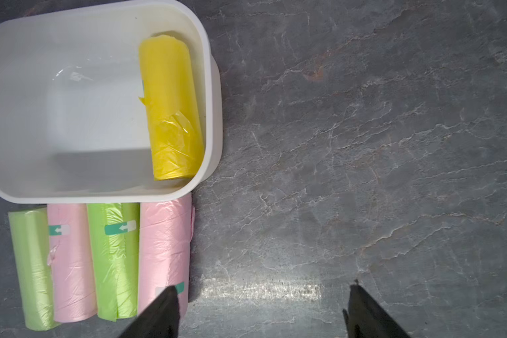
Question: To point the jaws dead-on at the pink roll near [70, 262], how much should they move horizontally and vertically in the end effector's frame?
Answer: The alignment correction needed for the pink roll near [70, 262] in the tool frame is 8.0 inches left and 3.8 inches down.

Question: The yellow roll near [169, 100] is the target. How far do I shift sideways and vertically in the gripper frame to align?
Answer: The gripper should go 3.4 inches left and 2.0 inches up.

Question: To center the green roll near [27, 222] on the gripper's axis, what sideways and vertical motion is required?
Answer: In the end effector's frame, pointing the fingers straight at the green roll near [27, 222] calls for a shift of 9.9 inches left and 2.5 inches down.

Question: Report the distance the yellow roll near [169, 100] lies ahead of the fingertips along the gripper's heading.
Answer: About 6.1 inches along the axis.

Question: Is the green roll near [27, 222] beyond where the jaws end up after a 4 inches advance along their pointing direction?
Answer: yes

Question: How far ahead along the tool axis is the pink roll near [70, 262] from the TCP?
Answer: Roughly 4.3 inches.

